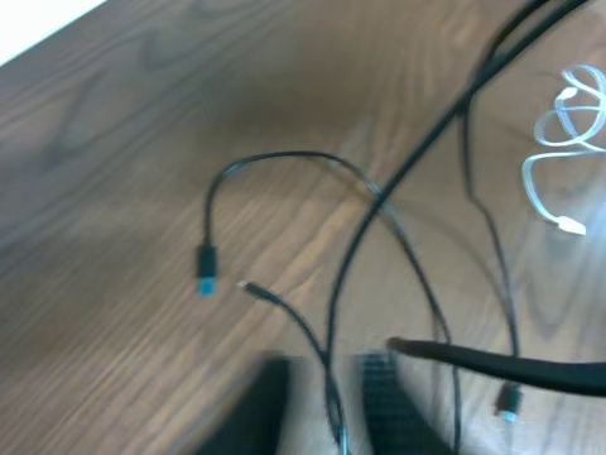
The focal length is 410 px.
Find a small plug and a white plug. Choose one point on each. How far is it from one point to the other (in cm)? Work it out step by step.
Small plug: pixel (206, 252), depth ≈ 34.2 cm
White plug: pixel (571, 226), depth ≈ 45.2 cm
Offset across the image ≈ 37.2 cm
Depth offset = 45.2 − 34.2 = 11.0 cm
Total distance = √(offset across the image² + depth offset²) = √(37.2² + 11.0²) = 38.8 cm
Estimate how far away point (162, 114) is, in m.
0.39
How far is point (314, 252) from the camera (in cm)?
36.8
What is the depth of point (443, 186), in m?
0.43
